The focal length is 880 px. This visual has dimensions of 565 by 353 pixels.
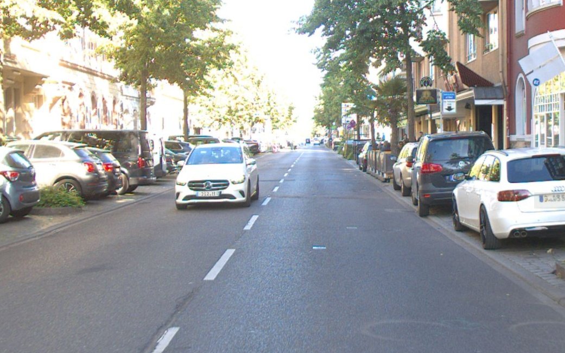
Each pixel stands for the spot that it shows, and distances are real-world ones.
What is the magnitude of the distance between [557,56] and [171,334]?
18.7m

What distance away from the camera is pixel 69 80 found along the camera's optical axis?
45194mm

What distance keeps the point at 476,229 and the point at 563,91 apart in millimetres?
15539

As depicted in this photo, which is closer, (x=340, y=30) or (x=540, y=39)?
(x=540, y=39)

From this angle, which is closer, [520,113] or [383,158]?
[520,113]

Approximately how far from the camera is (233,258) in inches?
467

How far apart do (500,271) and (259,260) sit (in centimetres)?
315

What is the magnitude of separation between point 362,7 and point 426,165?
39.9 ft

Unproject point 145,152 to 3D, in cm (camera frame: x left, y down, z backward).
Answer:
(427, -71, -2776)

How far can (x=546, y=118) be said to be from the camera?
27.4 metres

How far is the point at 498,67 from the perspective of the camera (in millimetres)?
33598

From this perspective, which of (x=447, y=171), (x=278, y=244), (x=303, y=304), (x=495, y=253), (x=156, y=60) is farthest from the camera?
(x=156, y=60)

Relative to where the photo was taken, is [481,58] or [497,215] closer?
[497,215]

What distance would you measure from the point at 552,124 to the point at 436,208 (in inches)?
342

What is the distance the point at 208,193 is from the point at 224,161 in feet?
11.4

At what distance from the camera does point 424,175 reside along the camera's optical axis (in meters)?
18.5

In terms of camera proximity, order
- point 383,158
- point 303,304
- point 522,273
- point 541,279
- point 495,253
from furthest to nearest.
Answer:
point 383,158
point 495,253
point 522,273
point 541,279
point 303,304

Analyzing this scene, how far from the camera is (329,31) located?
106ft

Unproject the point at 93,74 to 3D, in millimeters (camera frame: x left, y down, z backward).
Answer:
(10555, -5465, -49826)

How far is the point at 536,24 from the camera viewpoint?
26.0m

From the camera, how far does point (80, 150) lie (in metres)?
23.4

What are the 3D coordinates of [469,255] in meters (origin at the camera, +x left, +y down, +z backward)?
(-2.55, 1.03, -11.86)

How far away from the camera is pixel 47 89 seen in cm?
4127
